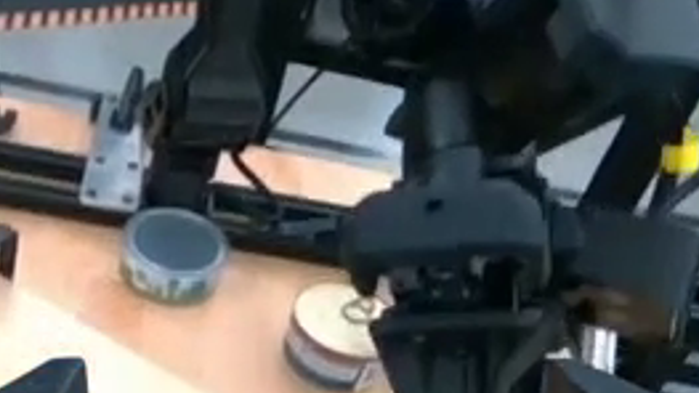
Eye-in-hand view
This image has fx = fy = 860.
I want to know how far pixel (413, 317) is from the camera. 0.304 m.
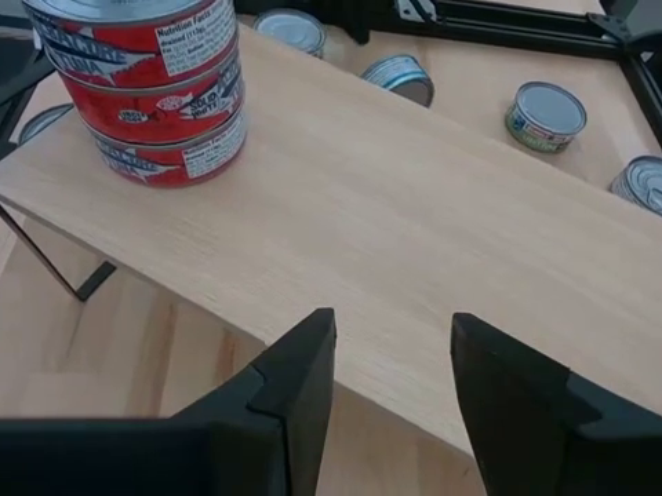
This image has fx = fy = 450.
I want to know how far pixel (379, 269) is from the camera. 0.231 m.
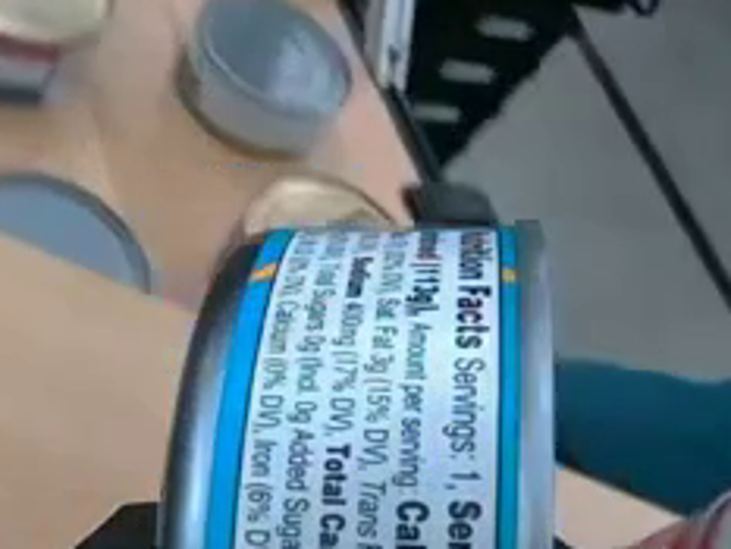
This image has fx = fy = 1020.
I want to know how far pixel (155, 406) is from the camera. 0.219 m.
